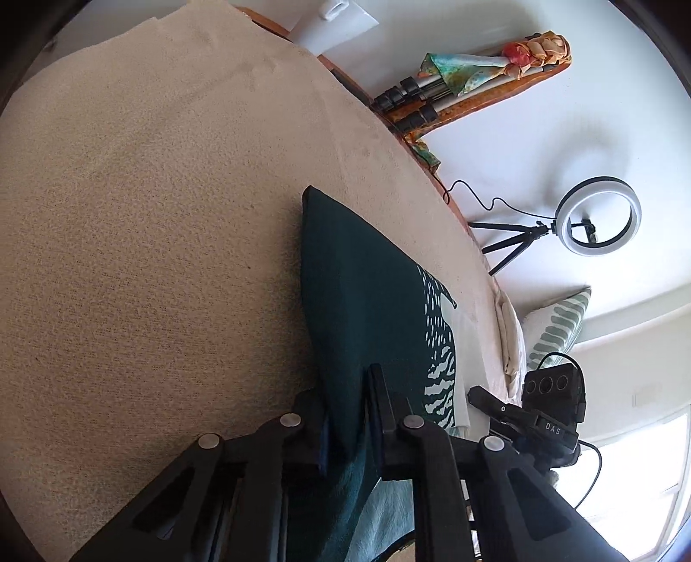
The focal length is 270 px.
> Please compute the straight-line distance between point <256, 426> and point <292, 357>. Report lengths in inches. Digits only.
1.4
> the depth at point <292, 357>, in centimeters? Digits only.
11.7
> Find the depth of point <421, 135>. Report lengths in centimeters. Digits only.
35.2
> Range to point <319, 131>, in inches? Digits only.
7.1
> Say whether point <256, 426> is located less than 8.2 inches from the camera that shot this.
yes
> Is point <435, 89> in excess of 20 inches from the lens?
no
